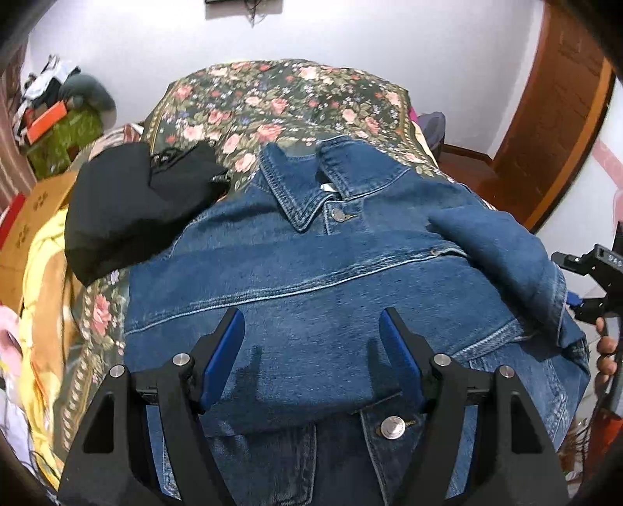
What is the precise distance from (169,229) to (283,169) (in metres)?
0.15

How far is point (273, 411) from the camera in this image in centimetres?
12.9

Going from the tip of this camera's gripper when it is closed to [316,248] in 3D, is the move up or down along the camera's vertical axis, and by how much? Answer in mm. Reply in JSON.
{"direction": "up", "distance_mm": 37}

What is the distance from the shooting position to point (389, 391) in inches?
5.04

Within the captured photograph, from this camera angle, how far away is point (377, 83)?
576 mm

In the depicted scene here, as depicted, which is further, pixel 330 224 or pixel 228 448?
pixel 330 224

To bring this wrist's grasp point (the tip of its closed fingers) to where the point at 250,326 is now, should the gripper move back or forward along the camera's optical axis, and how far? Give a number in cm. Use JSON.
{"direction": "forward", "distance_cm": 4.3}

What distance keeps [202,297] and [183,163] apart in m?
0.26

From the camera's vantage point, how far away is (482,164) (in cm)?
165.3

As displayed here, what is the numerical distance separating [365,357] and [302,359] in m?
0.04

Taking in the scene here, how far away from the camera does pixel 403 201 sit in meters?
0.25

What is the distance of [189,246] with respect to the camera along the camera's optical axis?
0.800 feet

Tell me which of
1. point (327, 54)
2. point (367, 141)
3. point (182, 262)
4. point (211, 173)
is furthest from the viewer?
point (327, 54)

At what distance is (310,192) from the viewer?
9.75 inches

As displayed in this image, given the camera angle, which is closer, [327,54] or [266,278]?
[266,278]

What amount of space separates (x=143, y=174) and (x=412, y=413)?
429 mm

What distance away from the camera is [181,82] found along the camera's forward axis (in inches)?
17.81

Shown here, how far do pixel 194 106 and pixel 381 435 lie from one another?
65.9 cm

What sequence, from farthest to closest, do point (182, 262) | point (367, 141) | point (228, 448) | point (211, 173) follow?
point (367, 141)
point (211, 173)
point (182, 262)
point (228, 448)

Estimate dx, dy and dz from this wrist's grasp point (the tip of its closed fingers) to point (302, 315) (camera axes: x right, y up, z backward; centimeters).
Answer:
(-0.7, -1.4, -4.8)

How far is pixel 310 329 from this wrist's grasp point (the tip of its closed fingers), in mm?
45

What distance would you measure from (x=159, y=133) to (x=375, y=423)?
59.5 centimetres

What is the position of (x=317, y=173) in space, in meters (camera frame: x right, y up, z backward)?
(0.007, 0.089, -0.264)

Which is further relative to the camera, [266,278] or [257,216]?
[257,216]

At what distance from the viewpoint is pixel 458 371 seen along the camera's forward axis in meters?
0.06

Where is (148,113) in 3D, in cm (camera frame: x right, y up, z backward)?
(-104.7, 88.6, -107.1)

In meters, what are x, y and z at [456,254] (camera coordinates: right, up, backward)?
(0.126, -0.003, -0.182)
